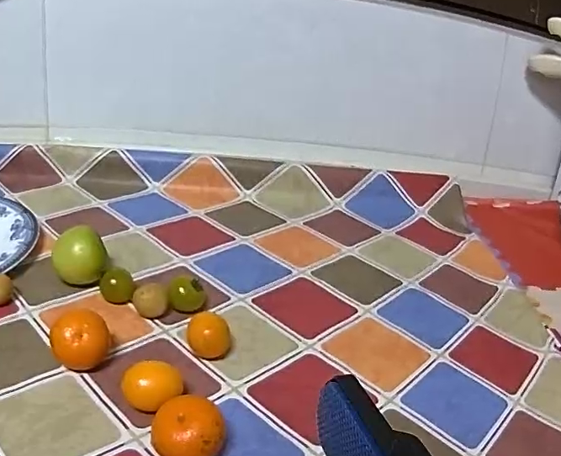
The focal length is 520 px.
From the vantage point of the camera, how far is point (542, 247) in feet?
2.00

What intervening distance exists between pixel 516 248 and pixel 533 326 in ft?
0.58

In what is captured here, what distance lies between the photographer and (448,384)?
14.45 inches

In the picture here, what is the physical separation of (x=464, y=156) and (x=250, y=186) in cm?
30.2

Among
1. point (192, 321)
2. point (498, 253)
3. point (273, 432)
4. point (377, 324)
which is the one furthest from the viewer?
point (498, 253)

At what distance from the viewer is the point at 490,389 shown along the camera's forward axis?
36.6 cm

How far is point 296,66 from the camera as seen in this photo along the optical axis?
1.982 ft

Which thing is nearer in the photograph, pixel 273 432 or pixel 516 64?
pixel 273 432

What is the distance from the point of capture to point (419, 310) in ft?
1.48

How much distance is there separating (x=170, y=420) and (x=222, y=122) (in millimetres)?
433

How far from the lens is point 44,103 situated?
58.5cm

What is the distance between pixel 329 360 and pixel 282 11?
1.313 feet

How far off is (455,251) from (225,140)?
0.30m

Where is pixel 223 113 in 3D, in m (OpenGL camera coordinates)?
(-0.067, 0.139, -0.619)

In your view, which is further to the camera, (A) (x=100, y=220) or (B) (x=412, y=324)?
(A) (x=100, y=220)

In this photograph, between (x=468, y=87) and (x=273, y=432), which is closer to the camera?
(x=273, y=432)

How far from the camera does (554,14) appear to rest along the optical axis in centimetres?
66.4

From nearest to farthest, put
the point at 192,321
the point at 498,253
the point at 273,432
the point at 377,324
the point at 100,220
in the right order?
the point at 273,432, the point at 192,321, the point at 377,324, the point at 100,220, the point at 498,253

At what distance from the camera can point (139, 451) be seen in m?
0.27

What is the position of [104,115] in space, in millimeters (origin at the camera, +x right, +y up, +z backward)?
(-213, 140, -603)

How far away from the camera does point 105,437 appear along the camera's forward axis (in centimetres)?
27.4

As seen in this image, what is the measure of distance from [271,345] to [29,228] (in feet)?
0.85

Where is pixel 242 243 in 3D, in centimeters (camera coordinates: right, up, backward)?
(-3.7, -1.5, -51.5)
